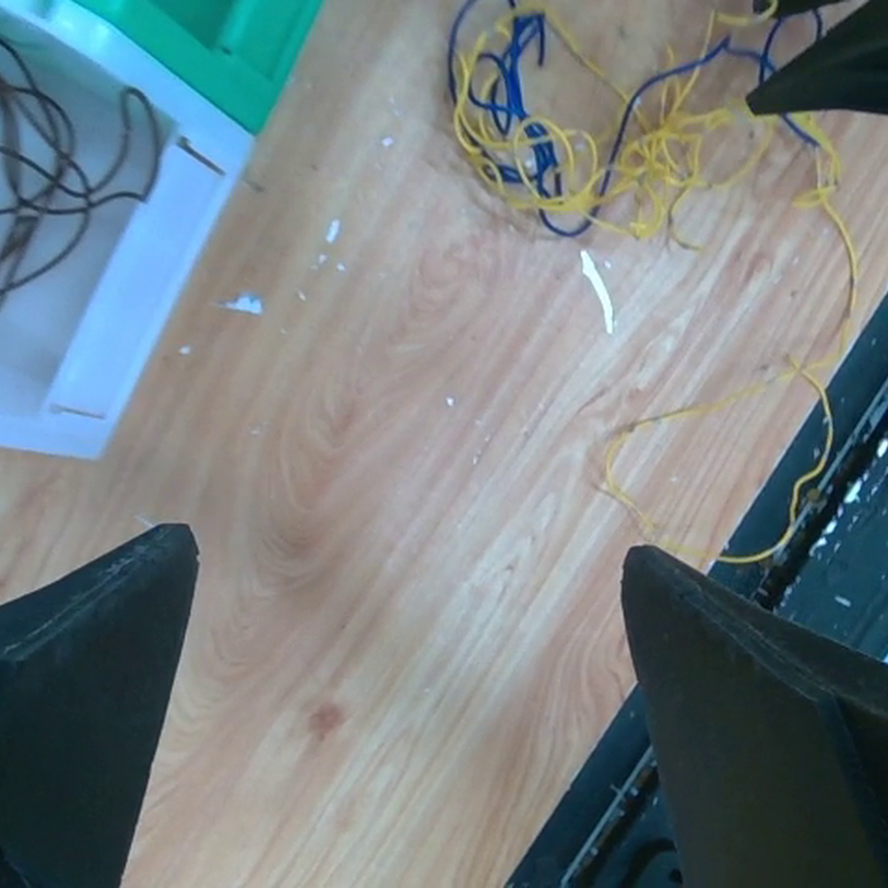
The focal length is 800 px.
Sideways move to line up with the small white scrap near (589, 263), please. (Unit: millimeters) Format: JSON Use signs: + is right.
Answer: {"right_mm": 68}
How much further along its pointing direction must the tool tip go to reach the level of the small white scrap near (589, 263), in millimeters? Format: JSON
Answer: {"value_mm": 179}
